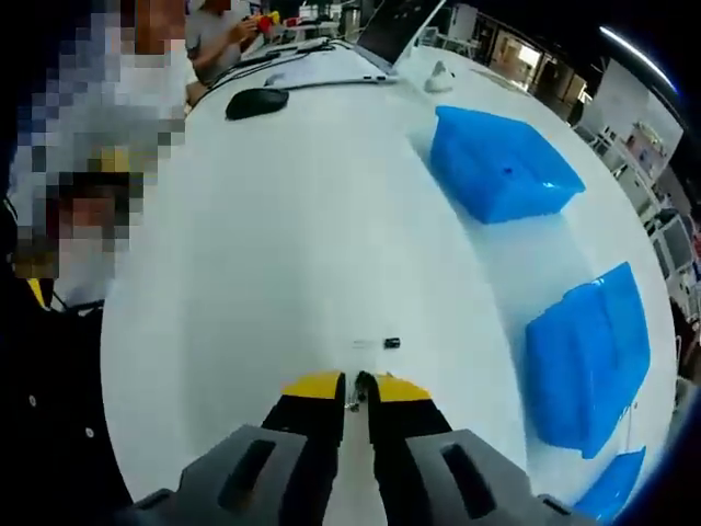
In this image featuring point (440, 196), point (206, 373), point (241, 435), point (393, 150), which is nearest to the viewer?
point (241, 435)

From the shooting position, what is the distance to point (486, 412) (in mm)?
109

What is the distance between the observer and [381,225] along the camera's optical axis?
0.170 m

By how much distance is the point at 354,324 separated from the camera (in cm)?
13.6

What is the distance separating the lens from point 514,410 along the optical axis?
4.22 inches

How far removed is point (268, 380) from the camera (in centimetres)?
11.7

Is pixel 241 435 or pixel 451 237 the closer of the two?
pixel 241 435

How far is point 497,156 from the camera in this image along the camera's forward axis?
0.225m

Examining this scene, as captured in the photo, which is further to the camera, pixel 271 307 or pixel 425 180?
pixel 425 180

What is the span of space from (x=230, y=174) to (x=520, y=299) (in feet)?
0.933

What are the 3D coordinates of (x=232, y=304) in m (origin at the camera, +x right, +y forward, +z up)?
(-0.082, 0.137, -0.026)

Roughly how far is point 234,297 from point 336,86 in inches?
14.79

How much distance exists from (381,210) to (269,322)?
115mm

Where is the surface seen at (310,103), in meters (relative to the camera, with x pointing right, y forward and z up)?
(-0.066, 0.272, 0.234)

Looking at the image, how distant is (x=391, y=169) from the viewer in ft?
0.662

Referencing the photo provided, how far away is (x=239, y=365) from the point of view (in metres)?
0.119

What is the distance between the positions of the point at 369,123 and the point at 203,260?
0.771ft

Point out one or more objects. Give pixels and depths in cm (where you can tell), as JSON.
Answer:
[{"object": "tiny resistor", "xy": [352, 404], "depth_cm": 11.3}, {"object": "blue bins", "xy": [498, 164]}, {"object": "mouse", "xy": [257, 102], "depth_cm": 24.2}]
